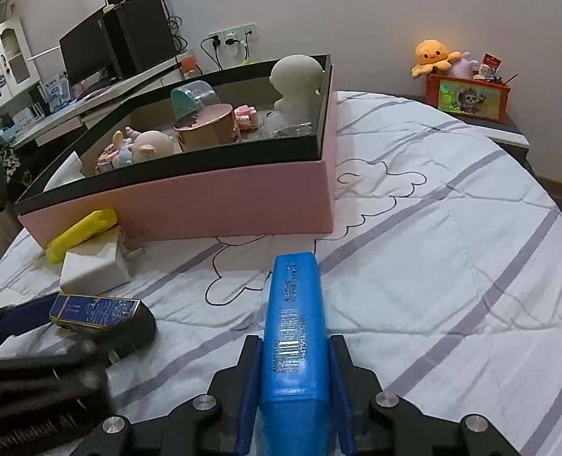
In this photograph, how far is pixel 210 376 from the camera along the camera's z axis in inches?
4.57

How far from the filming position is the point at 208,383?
0.373 ft

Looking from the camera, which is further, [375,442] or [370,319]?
[370,319]

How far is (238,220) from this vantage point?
17.4cm

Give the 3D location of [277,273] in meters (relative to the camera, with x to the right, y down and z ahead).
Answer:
(-0.002, 0.021, 0.136)

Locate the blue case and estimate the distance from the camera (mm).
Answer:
[295,356], 98 mm

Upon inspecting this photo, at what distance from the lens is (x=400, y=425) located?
0.057m

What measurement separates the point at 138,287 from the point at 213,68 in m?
1.476

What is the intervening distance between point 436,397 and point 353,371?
0.040 metres

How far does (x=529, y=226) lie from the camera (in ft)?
0.458

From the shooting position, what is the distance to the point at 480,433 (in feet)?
0.158

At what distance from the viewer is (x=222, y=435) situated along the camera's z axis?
60 mm

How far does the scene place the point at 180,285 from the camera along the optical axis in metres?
0.161

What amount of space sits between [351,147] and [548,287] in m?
0.175

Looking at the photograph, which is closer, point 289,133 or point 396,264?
point 396,264

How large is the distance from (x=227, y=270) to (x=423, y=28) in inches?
51.92

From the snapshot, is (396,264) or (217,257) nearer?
(396,264)

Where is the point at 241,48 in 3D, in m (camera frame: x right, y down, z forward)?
(-0.189, -0.853, 1.247)
